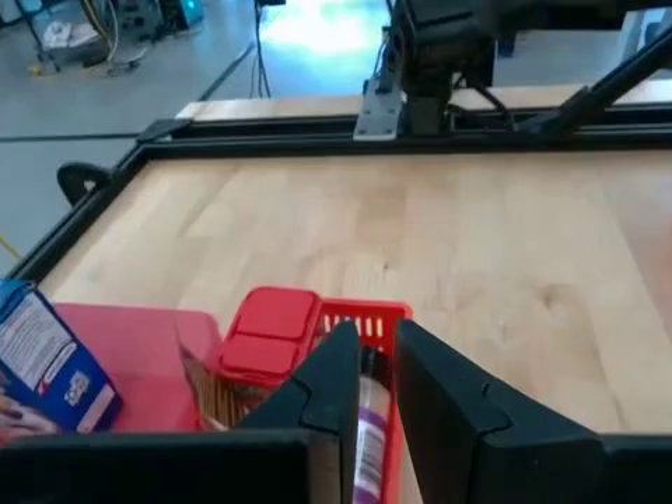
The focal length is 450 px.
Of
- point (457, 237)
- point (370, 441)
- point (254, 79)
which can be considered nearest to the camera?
point (370, 441)

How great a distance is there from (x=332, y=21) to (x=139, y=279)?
3.843 meters

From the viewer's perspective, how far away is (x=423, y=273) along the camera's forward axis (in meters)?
0.386

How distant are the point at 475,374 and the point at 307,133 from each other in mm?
536

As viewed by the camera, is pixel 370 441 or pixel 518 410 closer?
pixel 518 410

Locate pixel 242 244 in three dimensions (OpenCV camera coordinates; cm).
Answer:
(-9.2, -0.7, 44.5)

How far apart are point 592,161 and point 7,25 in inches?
251.70

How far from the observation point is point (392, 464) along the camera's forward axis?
0.219 m

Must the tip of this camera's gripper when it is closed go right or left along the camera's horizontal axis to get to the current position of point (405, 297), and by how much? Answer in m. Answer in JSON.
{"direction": "right", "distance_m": 0.048}

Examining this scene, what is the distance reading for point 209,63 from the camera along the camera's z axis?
11.368ft

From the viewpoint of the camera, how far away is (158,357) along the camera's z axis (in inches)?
12.66

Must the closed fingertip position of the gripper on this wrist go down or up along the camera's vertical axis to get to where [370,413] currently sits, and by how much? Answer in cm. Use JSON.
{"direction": "down", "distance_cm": 6.9}

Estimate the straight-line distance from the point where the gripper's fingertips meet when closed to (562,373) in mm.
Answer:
246

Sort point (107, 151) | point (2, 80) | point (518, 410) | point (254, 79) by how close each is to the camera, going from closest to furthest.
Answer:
point (518, 410)
point (107, 151)
point (254, 79)
point (2, 80)

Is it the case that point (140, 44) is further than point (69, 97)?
Yes

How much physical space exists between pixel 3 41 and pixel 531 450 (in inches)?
252.54

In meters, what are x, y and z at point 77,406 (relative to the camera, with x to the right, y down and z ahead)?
(-0.160, 0.096, 0.275)

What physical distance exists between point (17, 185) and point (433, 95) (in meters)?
2.598

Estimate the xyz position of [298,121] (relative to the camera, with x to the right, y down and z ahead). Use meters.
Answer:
(-0.048, -0.169, 0.587)

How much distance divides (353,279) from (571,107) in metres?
0.299

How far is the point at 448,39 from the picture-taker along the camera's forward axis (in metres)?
0.449

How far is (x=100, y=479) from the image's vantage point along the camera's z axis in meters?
0.036

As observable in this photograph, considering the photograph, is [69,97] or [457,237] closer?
[457,237]

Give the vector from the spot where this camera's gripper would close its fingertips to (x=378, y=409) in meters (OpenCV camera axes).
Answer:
(0.016, 0.068, 0.143)

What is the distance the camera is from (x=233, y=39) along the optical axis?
3853 millimetres

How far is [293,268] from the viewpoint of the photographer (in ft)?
1.346

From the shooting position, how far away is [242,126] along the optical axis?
0.600 metres
